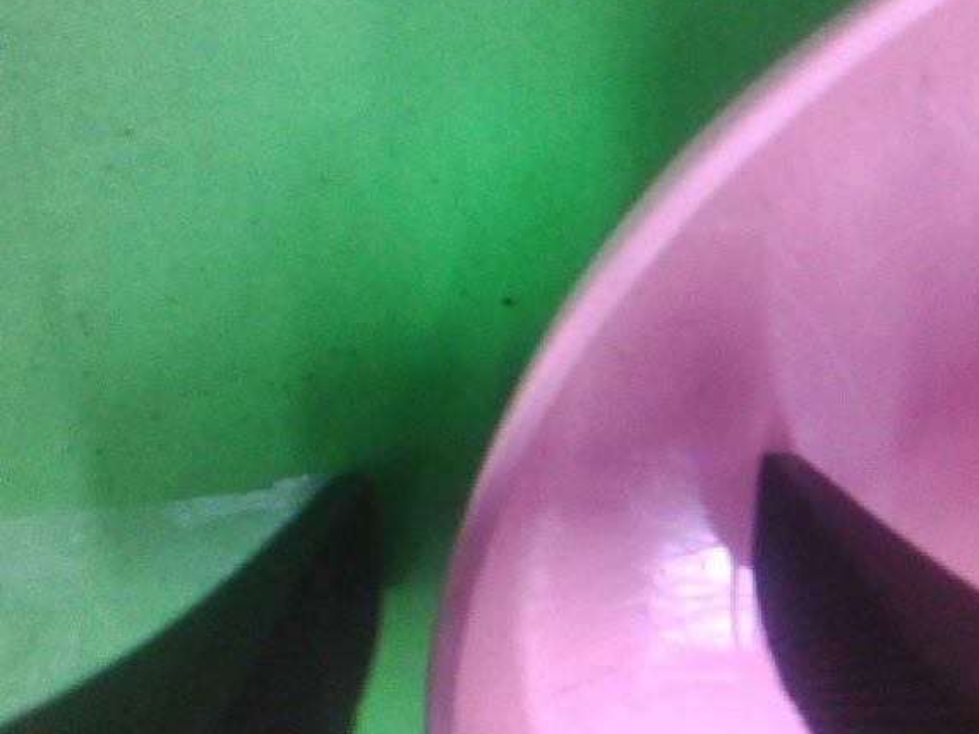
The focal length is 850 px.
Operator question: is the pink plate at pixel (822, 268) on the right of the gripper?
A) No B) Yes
B

